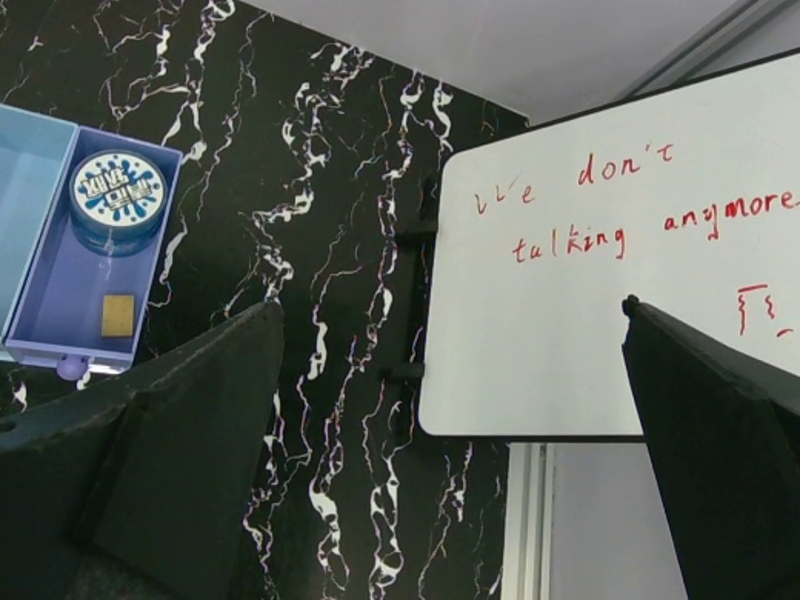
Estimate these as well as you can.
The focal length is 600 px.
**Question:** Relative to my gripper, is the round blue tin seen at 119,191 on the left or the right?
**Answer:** left

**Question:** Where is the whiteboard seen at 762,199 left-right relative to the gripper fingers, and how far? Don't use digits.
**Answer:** twenty-three centimetres to the right

